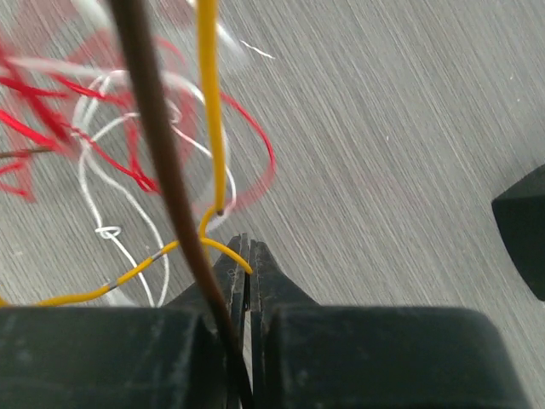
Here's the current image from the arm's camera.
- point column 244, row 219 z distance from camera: 23 cm
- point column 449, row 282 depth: 28 cm
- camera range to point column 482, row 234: 30 cm
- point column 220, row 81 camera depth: 23 cm
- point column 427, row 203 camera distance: 28 cm
